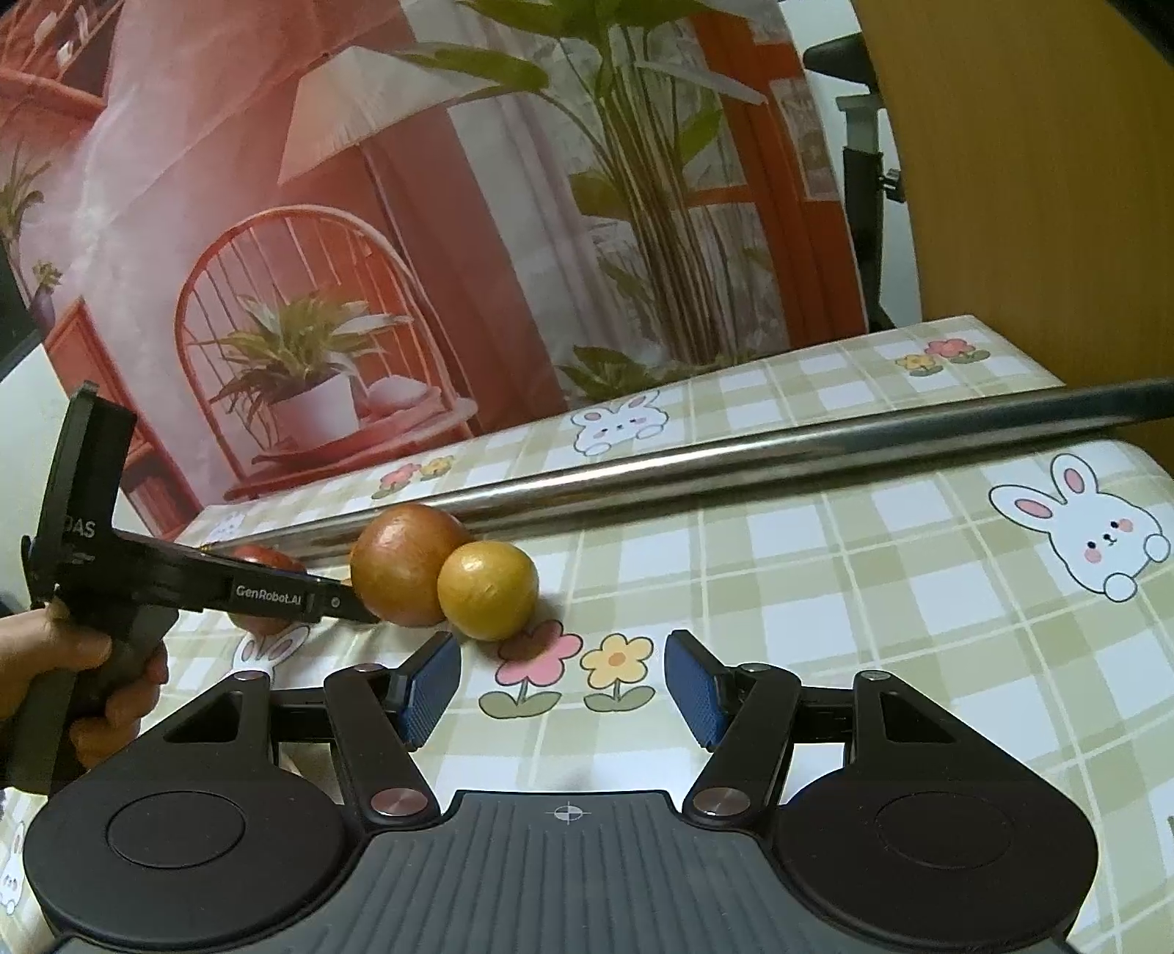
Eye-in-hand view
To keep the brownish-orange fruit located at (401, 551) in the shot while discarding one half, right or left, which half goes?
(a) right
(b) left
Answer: a
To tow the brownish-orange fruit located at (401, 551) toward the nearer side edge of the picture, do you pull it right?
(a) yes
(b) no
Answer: b
